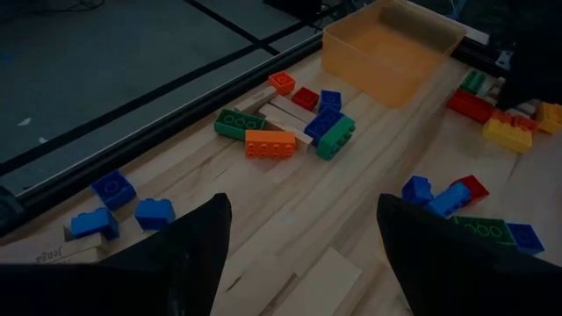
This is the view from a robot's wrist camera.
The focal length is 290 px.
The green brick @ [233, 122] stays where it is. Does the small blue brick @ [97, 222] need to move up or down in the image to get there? up
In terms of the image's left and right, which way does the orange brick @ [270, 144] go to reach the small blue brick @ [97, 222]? left
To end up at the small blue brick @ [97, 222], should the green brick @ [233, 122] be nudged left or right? left
